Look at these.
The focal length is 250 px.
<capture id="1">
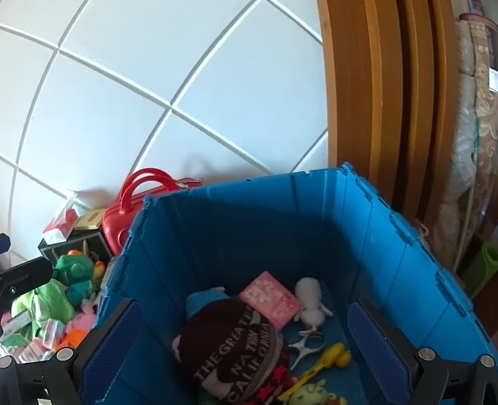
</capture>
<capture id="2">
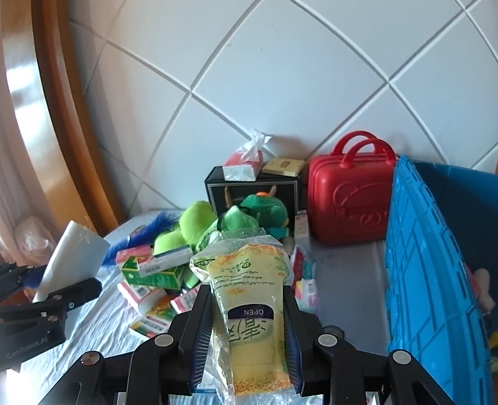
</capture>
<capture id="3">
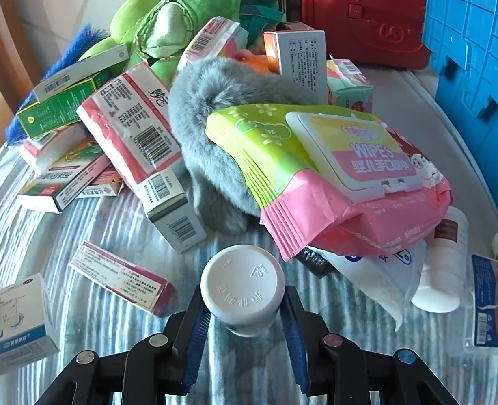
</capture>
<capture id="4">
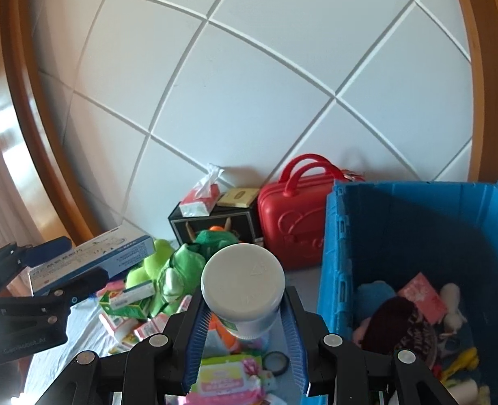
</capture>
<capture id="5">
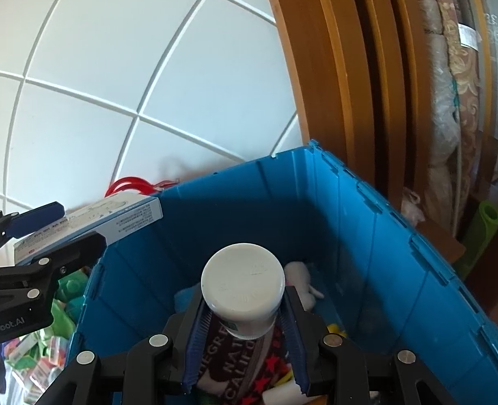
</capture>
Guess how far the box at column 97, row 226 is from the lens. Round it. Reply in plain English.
Looks like 14 cm.
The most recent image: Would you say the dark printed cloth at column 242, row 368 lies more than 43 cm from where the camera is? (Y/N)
N
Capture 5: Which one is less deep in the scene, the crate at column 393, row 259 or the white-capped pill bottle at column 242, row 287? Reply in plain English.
The white-capped pill bottle.
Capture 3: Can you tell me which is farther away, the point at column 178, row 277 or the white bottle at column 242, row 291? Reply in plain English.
It would be the point at column 178, row 277.
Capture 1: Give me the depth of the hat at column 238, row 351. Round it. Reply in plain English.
34 cm or so.
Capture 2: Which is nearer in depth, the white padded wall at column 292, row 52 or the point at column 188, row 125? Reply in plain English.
That's the white padded wall at column 292, row 52.
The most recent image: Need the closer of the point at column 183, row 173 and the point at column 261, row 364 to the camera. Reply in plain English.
The point at column 261, row 364 is nearer.
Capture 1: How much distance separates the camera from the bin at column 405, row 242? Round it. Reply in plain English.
Approximately 28 cm.
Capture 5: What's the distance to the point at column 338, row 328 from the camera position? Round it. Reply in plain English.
It's about 40 cm away.
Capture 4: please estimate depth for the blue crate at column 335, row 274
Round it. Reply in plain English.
Maybe 27 cm.
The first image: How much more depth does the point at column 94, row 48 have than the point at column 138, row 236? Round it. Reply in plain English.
I'd say 14 cm.
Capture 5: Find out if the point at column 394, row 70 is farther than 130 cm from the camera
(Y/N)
N
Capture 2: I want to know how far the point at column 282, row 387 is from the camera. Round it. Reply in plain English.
That's 9 cm.
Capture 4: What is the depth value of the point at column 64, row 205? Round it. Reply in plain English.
About 90 cm from the camera.
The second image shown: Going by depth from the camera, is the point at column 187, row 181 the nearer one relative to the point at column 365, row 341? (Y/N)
N
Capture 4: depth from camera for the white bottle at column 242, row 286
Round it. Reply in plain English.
Close to 9 cm.
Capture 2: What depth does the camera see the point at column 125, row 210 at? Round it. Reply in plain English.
Looks like 104 cm.
